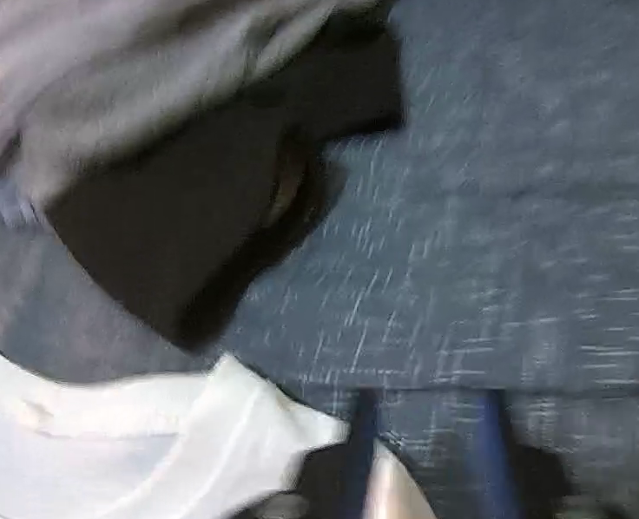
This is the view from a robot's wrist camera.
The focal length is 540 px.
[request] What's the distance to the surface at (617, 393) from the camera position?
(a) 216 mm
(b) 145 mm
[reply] b
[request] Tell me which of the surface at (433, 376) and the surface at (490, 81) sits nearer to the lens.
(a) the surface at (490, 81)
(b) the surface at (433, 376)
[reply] b
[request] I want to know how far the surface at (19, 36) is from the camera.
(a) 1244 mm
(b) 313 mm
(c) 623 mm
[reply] b
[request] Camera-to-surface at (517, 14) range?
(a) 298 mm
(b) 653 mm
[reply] a
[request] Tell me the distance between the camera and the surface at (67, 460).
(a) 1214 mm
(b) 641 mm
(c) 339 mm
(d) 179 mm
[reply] d
